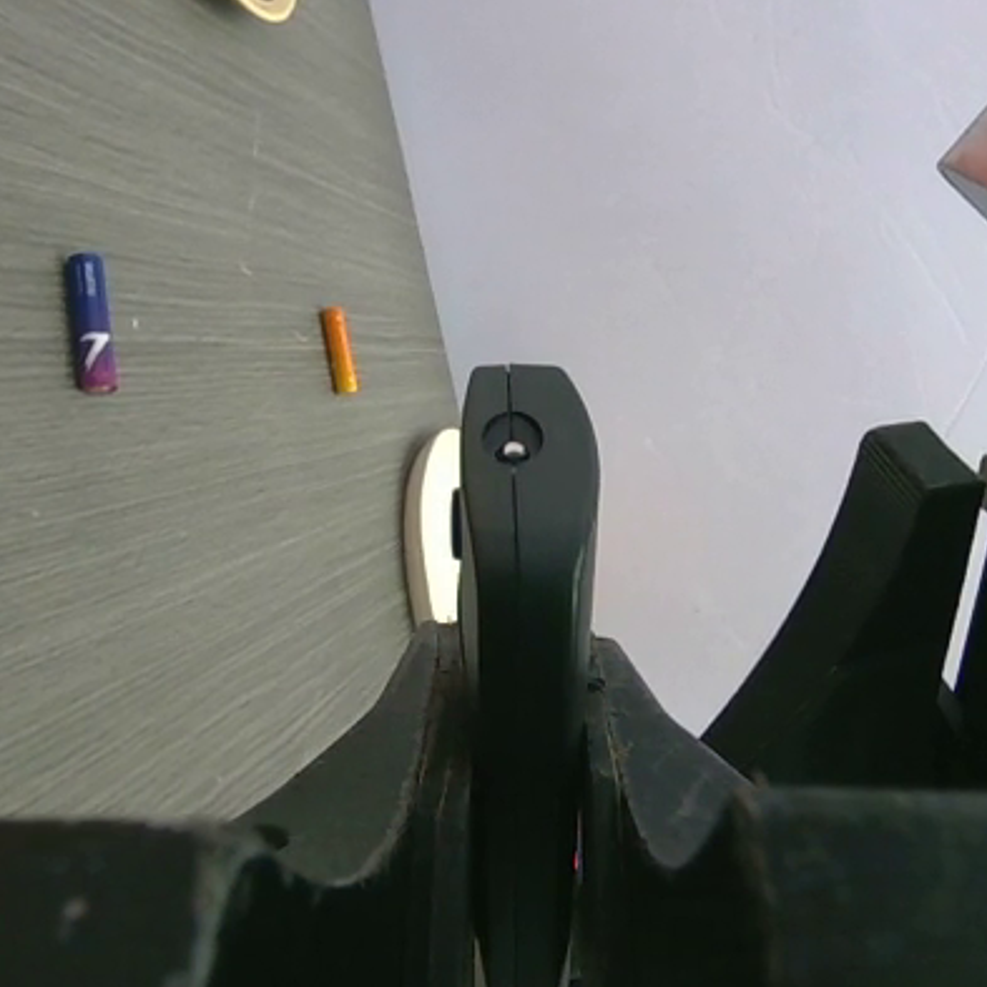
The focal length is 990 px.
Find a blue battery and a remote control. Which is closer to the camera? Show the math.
Blue battery: pixel (91, 325), depth: about 29.7 cm
Remote control: pixel (526, 561), depth: about 9.0 cm
Depths: 9.0 < 29.7
Closer to the camera: remote control
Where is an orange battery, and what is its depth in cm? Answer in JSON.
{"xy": [340, 350], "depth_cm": 48.9}
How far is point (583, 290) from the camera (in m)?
0.71
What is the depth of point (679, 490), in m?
0.73
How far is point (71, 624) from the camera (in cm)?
27.6
